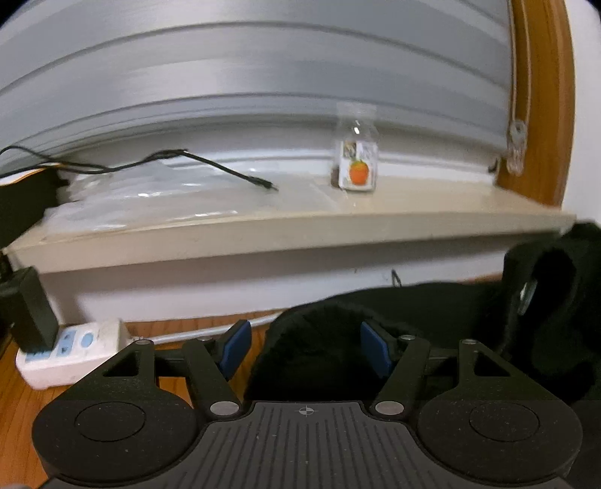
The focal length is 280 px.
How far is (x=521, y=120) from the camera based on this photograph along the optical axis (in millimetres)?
316

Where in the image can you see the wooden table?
(23,406)

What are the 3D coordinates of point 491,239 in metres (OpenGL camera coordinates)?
(0.260, 0.025, -0.335)

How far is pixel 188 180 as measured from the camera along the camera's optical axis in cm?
25.4

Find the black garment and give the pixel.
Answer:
(432, 312)

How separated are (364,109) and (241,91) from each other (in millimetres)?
125

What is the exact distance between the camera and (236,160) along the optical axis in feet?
0.962

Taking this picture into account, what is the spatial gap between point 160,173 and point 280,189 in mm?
127

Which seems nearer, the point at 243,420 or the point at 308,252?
the point at 243,420

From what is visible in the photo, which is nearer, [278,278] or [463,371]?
[463,371]

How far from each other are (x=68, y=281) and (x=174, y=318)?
0.124 m

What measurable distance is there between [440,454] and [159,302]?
10.49 inches

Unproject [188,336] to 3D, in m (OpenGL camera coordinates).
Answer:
(-0.103, -0.069, -0.223)

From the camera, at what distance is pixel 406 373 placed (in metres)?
0.076

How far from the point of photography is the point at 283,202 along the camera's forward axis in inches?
9.04

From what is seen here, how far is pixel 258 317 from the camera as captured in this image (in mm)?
251

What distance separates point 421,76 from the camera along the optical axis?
278 mm

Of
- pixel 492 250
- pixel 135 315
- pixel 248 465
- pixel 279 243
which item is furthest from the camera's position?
pixel 492 250

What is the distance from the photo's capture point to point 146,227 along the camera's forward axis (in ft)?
0.581
